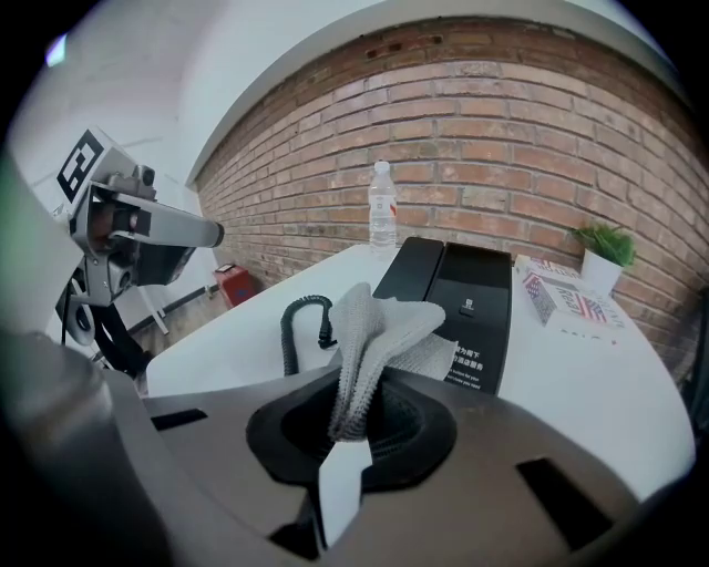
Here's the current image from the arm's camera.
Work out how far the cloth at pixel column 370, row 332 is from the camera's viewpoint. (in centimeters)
In this image, the depth of the cloth at pixel column 370, row 332 is roughly 10.7 cm.
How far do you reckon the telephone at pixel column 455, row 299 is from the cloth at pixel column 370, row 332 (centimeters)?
Straight-line distance, the telephone at pixel column 455, row 299 to the cloth at pixel column 370, row 332: 8.0 cm.
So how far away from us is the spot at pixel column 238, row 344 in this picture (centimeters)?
Looking through the camera, the spot at pixel column 238, row 344 is about 18.5 cm away.
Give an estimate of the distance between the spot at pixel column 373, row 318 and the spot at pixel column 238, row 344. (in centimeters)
The segment joining the spot at pixel column 373, row 318 and the spot at pixel column 238, row 344 has a length of 18.9 cm.
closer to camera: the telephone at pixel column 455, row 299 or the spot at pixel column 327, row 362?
From the camera's viewpoint, the closer of the telephone at pixel column 455, row 299 and the spot at pixel column 327, row 362 is the telephone at pixel column 455, row 299.
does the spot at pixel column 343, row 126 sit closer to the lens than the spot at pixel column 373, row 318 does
No
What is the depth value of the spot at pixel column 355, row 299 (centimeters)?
In this image, the depth of the spot at pixel column 355, row 299 is roughly 12.9 cm.
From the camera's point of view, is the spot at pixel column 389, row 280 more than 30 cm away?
No
